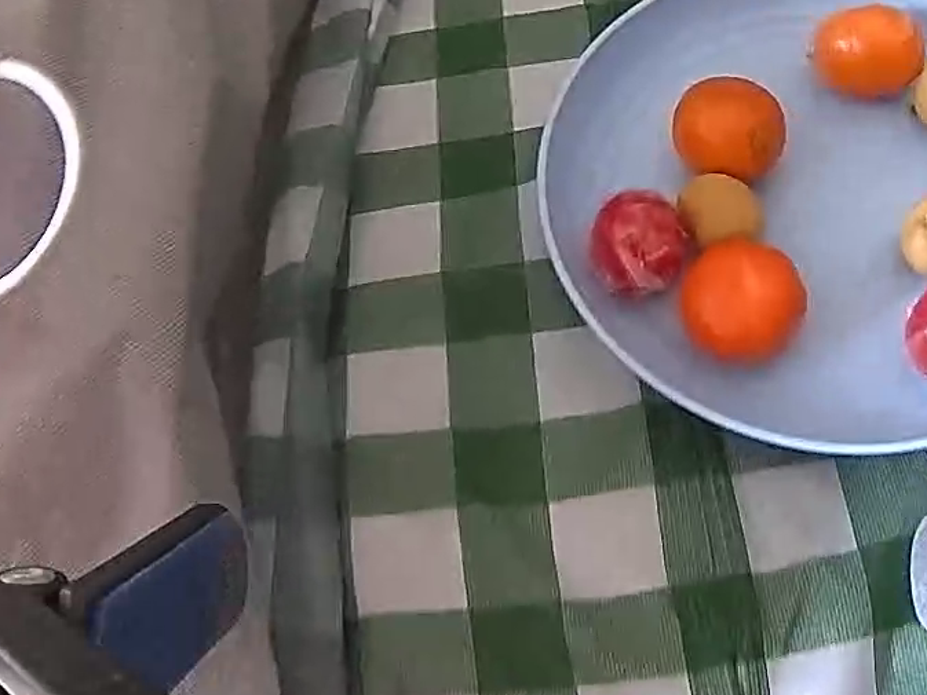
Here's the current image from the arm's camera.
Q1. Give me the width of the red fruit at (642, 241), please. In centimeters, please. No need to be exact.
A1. 3 cm

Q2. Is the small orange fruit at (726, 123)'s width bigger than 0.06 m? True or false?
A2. false

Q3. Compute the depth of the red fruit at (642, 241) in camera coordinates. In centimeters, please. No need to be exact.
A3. 31 cm

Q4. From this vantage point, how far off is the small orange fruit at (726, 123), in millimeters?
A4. 331 mm

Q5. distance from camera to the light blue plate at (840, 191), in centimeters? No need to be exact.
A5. 34 cm

